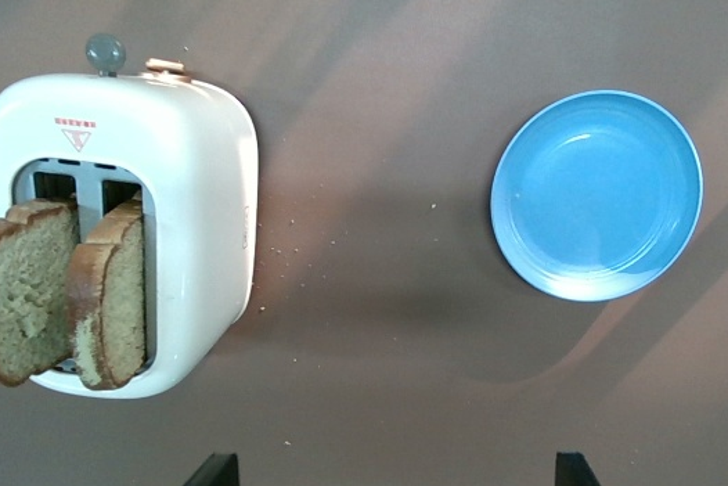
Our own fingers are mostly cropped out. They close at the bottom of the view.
Determine if the white toaster seen at x=159, y=133 is positioned left of the end effector. yes
How far does the white toaster seen at x=159, y=133 lie from the point of view of this shot? I need it in cm. No need to be exact. Leave out the unit. 33
In the image from the wrist camera, what shift lines the gripper up on the blue plate seen at x=597, y=193? I need it in cm. No need to be exact. Leave out the unit. Count right and down as positive. (17, -10)
Report the distance the slice seen at x=31, y=244 lies ahead of the fingertips along the gripper's heading. I need it in cm. No need to be exact. Leave out the unit. 16
Q: lateral offset of the slice seen at x=31, y=244 from the end effector's fingertips. I need it in cm. No need to be exact. Leave out the unit. Use signs: + is right. -23
From the fingertips, how far forward (along the gripper axis) is the blue plate seen at x=597, y=193? I need it in cm. No need to be exact. Leave out the unit. 36
